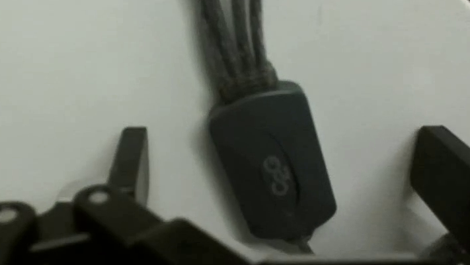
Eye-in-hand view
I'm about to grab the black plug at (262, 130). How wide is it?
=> 3 cm
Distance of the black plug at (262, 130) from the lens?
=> 13 cm
